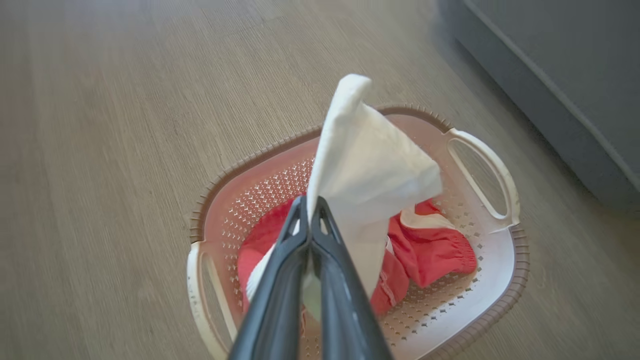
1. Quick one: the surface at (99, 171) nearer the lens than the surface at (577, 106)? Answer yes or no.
no
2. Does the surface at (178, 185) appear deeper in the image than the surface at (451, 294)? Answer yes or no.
yes
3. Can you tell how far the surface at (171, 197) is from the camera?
Estimated at 0.390 m.
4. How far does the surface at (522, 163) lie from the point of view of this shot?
That's 0.425 m.
